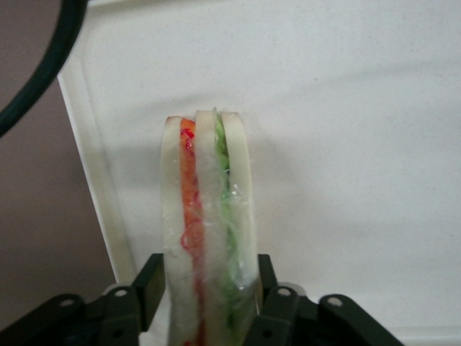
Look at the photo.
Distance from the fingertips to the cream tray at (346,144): 113mm.
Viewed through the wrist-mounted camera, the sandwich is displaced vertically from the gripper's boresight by 31mm up.
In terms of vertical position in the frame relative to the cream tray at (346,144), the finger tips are further down.
